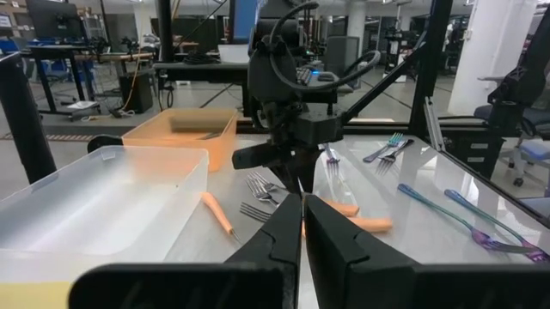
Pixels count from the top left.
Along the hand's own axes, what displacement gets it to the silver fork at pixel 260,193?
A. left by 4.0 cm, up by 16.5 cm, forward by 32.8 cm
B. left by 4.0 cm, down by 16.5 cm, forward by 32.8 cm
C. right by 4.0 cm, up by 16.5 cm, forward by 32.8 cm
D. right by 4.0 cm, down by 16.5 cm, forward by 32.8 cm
B.
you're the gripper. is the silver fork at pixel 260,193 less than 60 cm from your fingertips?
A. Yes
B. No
A.
